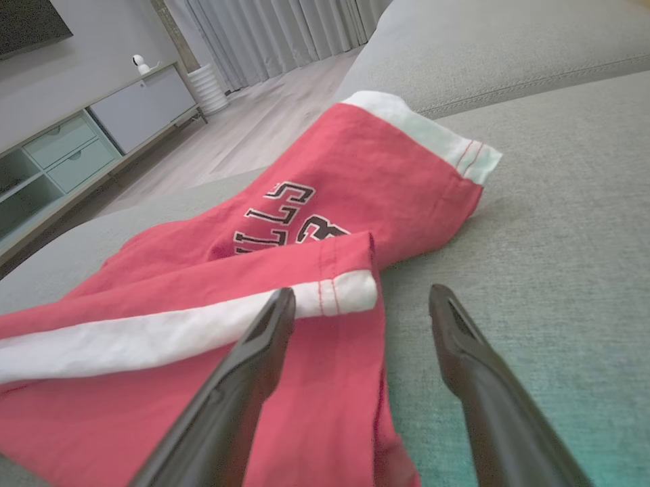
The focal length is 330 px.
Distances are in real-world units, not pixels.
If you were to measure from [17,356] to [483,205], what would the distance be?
24.9 cm

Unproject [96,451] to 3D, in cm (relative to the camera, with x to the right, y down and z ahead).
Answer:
(-9.3, 8.4, 13.4)

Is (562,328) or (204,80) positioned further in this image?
(204,80)

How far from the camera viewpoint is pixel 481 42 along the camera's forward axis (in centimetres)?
49.6

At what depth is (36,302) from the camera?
12.79 inches

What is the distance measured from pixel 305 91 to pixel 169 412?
2654mm

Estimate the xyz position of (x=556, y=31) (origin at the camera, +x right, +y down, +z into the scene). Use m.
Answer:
(0.316, -0.292, 0.440)

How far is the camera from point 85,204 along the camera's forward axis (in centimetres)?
230.2

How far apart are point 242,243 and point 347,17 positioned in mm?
3681

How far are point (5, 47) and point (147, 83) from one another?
2.473 ft

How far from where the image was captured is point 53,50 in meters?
2.221

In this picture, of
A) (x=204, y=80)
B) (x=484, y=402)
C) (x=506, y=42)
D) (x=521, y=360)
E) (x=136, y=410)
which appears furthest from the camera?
(x=204, y=80)

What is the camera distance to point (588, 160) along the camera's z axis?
170mm

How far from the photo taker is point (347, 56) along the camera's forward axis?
3.079 m

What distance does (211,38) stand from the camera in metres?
3.579

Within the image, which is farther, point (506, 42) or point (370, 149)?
point (506, 42)

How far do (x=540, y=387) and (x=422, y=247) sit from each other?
7.5 cm

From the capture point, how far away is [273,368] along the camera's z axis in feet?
0.282

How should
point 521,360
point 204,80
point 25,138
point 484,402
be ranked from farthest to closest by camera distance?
point 204,80 > point 25,138 > point 521,360 > point 484,402

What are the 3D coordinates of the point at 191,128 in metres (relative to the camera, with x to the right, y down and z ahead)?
(-1.163, -1.001, 3.126)

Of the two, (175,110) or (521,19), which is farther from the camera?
(175,110)

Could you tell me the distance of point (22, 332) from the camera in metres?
0.181

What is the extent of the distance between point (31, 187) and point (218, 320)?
230.9 centimetres
